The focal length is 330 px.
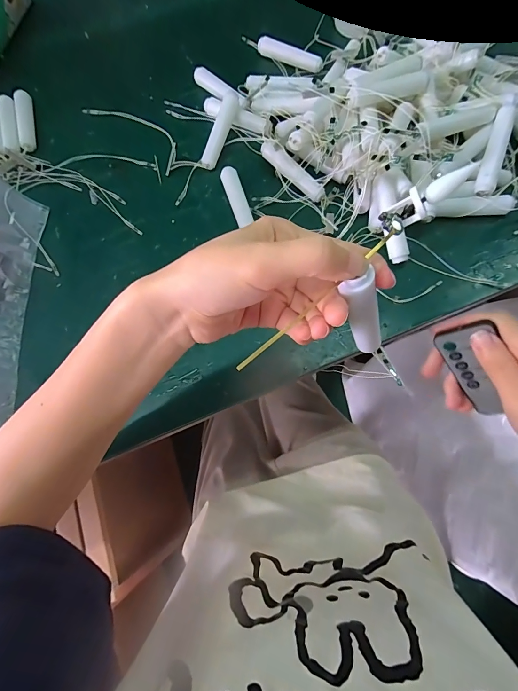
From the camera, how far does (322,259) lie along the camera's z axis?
0.15 metres

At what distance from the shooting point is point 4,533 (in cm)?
20.7

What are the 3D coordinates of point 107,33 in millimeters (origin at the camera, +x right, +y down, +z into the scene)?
(-221, -455, 486)

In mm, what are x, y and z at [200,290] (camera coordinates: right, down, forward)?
(-29, -27, 166)

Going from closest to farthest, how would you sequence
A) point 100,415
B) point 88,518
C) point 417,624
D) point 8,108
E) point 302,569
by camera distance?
point 100,415 < point 417,624 < point 302,569 < point 8,108 < point 88,518

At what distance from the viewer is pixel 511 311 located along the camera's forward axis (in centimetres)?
47.8

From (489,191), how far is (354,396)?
2.462 feet

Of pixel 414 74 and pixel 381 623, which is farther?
pixel 414 74

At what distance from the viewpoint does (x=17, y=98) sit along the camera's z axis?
1.402 ft

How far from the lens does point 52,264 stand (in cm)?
37.1

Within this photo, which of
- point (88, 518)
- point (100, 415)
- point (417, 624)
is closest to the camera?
point (100, 415)

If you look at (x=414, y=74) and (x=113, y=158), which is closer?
(x=414, y=74)

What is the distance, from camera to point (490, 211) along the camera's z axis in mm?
351

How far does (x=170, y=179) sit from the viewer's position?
1.302ft

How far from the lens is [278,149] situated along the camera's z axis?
0.37 metres

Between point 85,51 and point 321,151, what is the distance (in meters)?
0.39

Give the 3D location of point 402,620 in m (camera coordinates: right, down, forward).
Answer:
(0.106, 0.204, 0.247)

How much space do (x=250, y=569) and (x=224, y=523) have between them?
123 mm

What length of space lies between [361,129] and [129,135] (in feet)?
0.93

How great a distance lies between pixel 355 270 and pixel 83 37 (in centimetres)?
59.0

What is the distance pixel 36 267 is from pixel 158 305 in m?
0.28

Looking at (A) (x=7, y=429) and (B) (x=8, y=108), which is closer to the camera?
(A) (x=7, y=429)

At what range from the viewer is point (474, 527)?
0.55 meters
